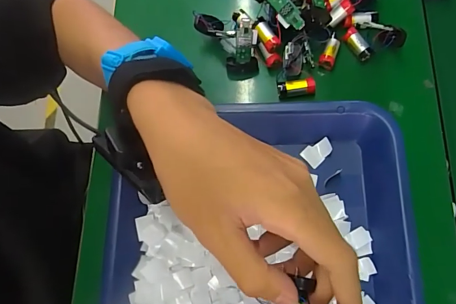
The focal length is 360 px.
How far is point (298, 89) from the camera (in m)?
0.352
